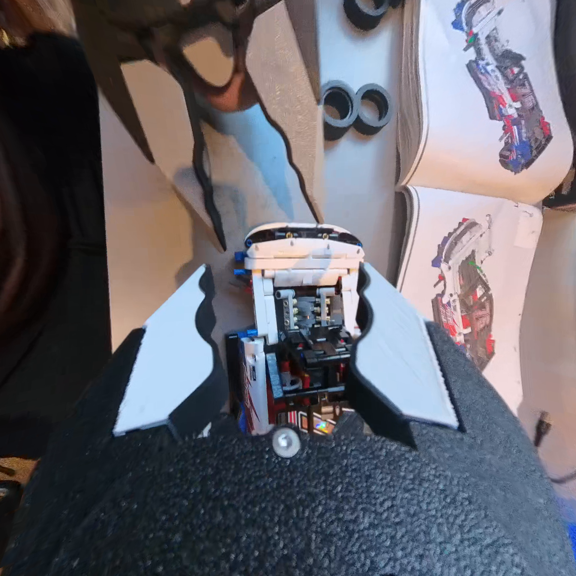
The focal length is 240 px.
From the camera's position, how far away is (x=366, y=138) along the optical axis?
253 mm

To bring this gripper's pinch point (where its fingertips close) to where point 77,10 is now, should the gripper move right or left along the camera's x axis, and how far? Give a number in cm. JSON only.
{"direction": "left", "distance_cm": 8.8}

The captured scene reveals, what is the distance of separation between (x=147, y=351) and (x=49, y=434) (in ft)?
1.10

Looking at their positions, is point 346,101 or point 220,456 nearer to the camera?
point 220,456

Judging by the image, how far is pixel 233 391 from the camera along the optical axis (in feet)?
0.74

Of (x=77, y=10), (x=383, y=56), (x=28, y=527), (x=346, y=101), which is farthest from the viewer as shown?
(x=383, y=56)

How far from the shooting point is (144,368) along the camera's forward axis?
2.83 inches

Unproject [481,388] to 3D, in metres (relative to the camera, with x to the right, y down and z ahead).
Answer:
(0.054, 0.028, 0.068)

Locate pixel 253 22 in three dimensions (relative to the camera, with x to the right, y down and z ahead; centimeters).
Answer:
(-1.6, -12.2, 11.1)

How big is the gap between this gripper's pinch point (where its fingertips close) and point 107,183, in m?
0.17

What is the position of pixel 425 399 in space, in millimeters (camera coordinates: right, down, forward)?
(37, 30, 64)

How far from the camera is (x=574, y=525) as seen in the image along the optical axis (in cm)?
33.4

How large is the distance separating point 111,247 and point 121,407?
0.621 ft

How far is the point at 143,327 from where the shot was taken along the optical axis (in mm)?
87

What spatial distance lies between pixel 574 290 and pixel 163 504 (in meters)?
0.50

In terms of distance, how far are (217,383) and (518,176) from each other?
36.1cm

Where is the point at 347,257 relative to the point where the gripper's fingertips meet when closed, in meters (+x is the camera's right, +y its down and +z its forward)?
(0.051, -0.012, 0.052)

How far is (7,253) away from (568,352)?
656 millimetres

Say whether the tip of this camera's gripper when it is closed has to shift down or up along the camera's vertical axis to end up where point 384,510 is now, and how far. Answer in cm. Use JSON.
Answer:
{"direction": "down", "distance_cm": 5.3}

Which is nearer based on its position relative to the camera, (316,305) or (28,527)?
(28,527)

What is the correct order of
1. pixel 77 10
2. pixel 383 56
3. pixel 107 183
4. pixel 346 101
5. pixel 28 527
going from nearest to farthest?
pixel 28 527
pixel 77 10
pixel 107 183
pixel 346 101
pixel 383 56

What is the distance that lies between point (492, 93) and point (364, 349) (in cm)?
32.7

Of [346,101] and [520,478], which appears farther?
[346,101]

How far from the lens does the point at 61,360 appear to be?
26.4 cm

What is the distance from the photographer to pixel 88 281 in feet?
0.93

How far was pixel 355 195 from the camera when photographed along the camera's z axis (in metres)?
0.25

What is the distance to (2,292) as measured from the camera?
0.22m
